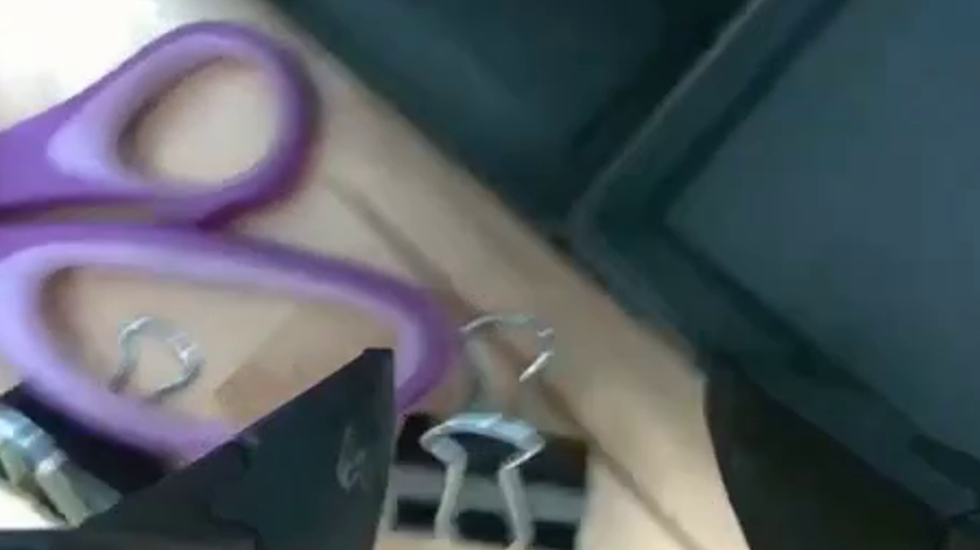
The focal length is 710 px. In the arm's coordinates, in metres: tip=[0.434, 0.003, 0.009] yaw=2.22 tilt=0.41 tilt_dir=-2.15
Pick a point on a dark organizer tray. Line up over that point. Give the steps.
Dark organizer tray: pixel (893, 204)
Going straight down, the gripper lands at: (571, 372)
Error right in the picture ≈ 0.055 m
Error up in the picture ≈ 0.030 m
Picture right, in the arm's axes = (cos(yaw), sin(yaw)) = (cos(2.22), sin(2.22)) = (-0.605, 0.797)
Picture up, in the arm's axes = (-sin(yaw), cos(yaw)) = (-0.797, -0.605)
Move = error right · picture right + error up · picture up = 0.055 · (-0.605, 0.797) + 0.030 · (-0.797, -0.605) = (-0.057, 0.026) m
Target = tip + move = (0.434, 0.003) + (-0.057, 0.026) = (0.377, 0.029) m
Distance to move = √((-0.057)² + 0.026²) = 0.063 m
Lined up already (within 0.02 m)? 0.063 ≥ 0.02, so no
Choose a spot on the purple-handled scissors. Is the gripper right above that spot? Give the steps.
Purple-handled scissors: pixel (132, 258)
Going straight down, the gripper lands at: (571, 372)
Error right in the picture ≈ -0.078 m
Error up in the picture ≈ 0.019 m
Picture right, in the arm's axes = (cos(yaw), sin(yaw)) = (cos(2.22), sin(2.22)) = (-0.605, 0.797)
Picture up, in the arm's axes = (-sin(yaw), cos(yaw)) = (-0.797, -0.605)
Move = error right · picture right + error up · picture up = -0.078 · (-0.605, 0.797) + 0.019 · (-0.797, -0.605) = (0.032, -0.074) m
Target = tip + move = (0.434, 0.003) + (0.032, -0.074) = (0.466, -0.071) m
Distance to move = √(0.032² + (-0.074)²) = 0.081 m
Lined up (within 0.02 m)? 0.081 ≥ 0.02, so no
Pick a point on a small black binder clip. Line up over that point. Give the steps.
Small black binder clip: pixel (494, 483)
Going straight down, the gripper lands at: (571, 372)
Error right in the picture ≈ -0.014 m
Error up in the picture ≈ -0.020 m
Picture right, in the arm's axes = (cos(yaw), sin(yaw)) = (cos(2.22), sin(2.22)) = (-0.605, 0.797)
Picture up, in the arm's axes = (-sin(yaw), cos(yaw)) = (-0.797, -0.605)
Move = error right · picture right + error up · picture up = -0.014 · (-0.605, 0.797) + (-0.020) · (-0.797, -0.605) = (0.024, 0.001) m
Target = tip + move = (0.434, 0.003) + (0.024, 0.001) = (0.458, 0.004) m
Distance to move = √(0.024² + 0.001²) = 0.024 m
Lined up already (within 0.02 m)? 0.024 ≥ 0.02, so no
